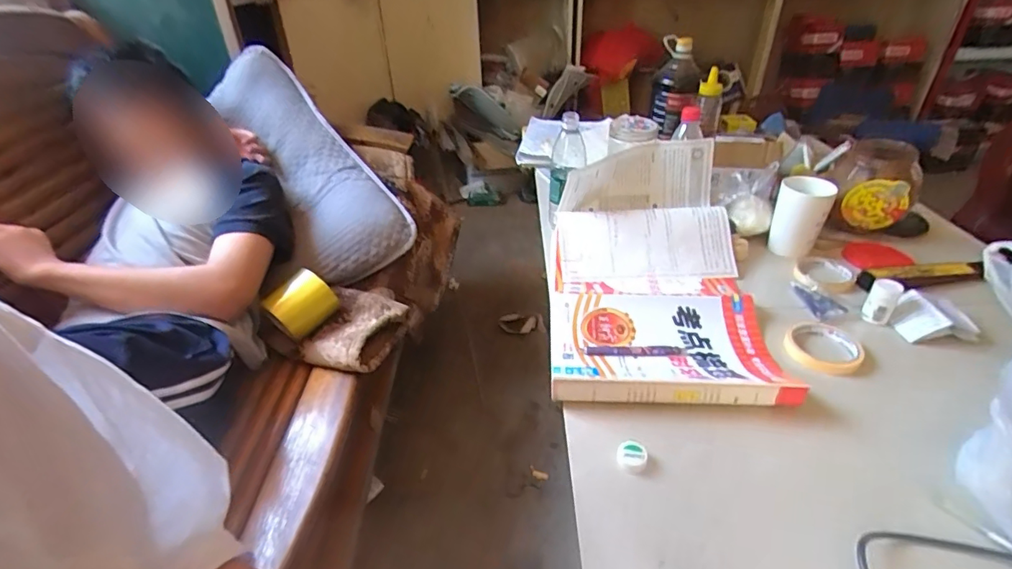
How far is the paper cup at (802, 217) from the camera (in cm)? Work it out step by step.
Endpoints: (812, 176), (788, 258)
Real span ≈ 14.8 cm
Span in pixels = √((812 - 788)² + (258 - 176)²) = 85 px
Focal length ≈ 490 px
Depth = focal length × real span / span in pixels = 490 × 14.8 / 85 = 85.3 cm
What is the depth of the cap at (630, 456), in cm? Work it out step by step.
Endpoints: (632, 440), (632, 473)
Real span ≈ 3.6 cm
Span in pixels = 473 - 440 = 33 px
Depth = focal length × real span / span in pixels = 490 × 3.6 / 33 = 53.5 cm
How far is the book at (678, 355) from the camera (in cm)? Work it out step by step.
Endpoints: (551, 388), (809, 388)
Real span ≈ 35.5 cm
Span in pixels = 809 - 551 = 258 px
Depth = focal length × real span / span in pixels = 490 × 35.5 / 258 = 67.4 cm
